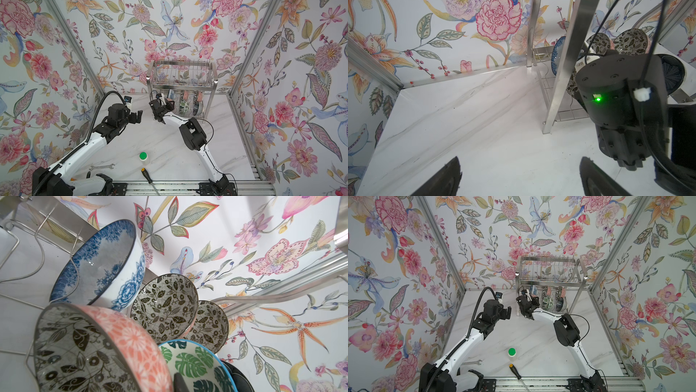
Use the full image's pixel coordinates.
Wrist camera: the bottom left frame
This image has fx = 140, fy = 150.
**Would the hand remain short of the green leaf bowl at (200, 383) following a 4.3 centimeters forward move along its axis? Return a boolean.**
True

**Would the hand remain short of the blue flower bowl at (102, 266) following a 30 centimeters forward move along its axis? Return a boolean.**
False

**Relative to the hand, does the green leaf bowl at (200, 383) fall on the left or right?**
Right

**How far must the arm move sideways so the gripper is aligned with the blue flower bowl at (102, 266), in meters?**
0.082 meters to the left

